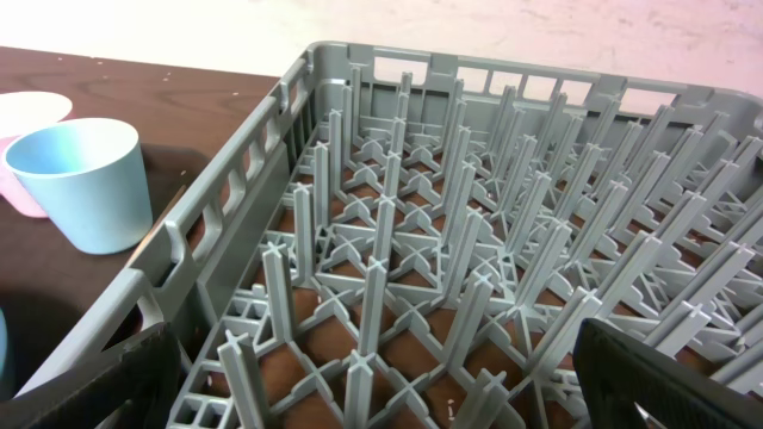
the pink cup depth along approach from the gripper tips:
0.244 m
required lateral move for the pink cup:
Left
